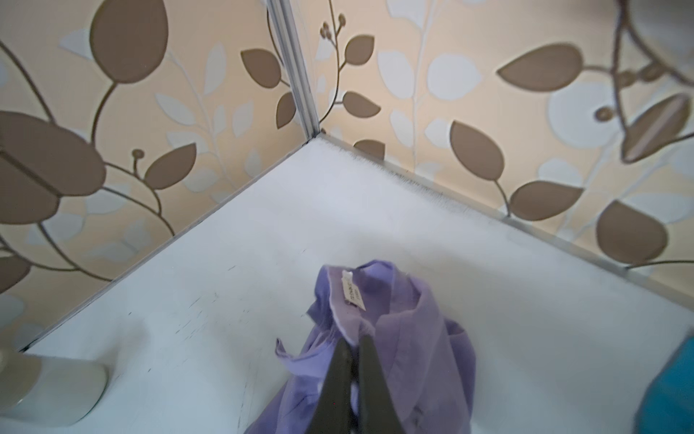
Pick the farther one: the spot at pixel (213, 381) or the spot at pixel (283, 170).
=> spot at pixel (283, 170)
What is the Euclidean distance between the spot at pixel (339, 232) and the spot at pixel (213, 381) in centimeters? Leave out the unit.
=> 26.2
Estimate, in the real 3D scene, the distance from the spot at pixel (85, 393) to the spot at pixel (283, 170). I need it in centimeters. Leave out the unit.
=> 43.8
Order the spot at pixel (339, 232) and the spot at pixel (641, 155) by distance to the camera: which is closest?
=> spot at pixel (641, 155)
Less than 70 cm between the lens and the spot at pixel (221, 92)?
=> Yes.
Camera-to-spot at pixel (85, 393) range in centimeters? Leave out the unit.
=> 30.5
Report the depth value at the spot at pixel (260, 413). I need it in centimeters. Leave out the unit.
=> 28.6
